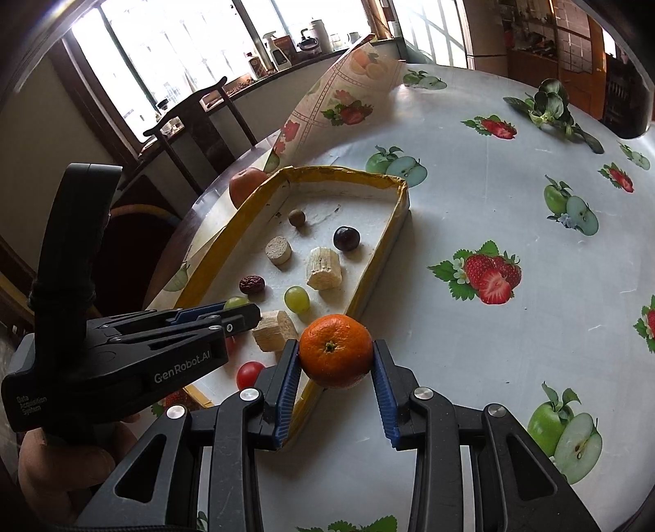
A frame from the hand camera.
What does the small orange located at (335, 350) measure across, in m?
The estimated width of the small orange located at (335, 350) is 0.032 m.

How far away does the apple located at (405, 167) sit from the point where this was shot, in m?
Looking through the camera, the apple located at (405, 167) is about 0.310 m away.

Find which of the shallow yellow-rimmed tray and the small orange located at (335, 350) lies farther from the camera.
Of the pair the shallow yellow-rimmed tray and the small orange located at (335, 350), the one farther out is the shallow yellow-rimmed tray.

